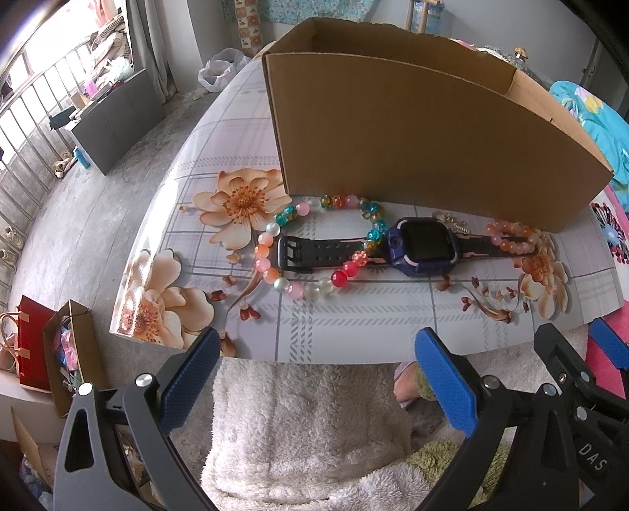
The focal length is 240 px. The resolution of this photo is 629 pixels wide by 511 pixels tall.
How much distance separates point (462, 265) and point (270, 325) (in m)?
0.142

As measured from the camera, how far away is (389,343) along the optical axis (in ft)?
0.446

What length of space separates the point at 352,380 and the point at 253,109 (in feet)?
1.015

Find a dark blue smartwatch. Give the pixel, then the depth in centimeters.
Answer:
[422,246], 14.7 centimeters

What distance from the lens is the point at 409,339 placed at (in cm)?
13.7

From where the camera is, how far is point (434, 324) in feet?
0.457

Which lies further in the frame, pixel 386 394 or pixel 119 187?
pixel 119 187

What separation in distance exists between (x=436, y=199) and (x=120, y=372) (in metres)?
0.900

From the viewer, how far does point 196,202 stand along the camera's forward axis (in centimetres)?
18.1

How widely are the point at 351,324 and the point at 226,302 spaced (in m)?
0.079

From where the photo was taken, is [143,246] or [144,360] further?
[144,360]

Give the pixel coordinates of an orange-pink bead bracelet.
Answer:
(511, 239)

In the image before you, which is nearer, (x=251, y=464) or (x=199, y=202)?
(x=251, y=464)

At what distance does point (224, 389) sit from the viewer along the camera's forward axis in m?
0.168

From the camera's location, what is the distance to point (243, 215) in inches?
6.92

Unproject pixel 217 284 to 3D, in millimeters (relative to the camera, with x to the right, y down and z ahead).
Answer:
(-65, 13, 151)

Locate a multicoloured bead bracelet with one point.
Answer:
(315, 289)

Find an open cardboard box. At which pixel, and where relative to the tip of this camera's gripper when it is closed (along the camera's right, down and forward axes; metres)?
(412, 133), offset (0.056, -0.111, -0.014)

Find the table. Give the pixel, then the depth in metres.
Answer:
[354, 326], 0.141 metres

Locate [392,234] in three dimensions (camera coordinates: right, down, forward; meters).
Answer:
(0.051, -0.020, 0.152)

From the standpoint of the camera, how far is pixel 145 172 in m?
0.897

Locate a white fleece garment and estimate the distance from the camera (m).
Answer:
(298, 425), 0.145 m

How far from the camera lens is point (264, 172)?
0.197 m
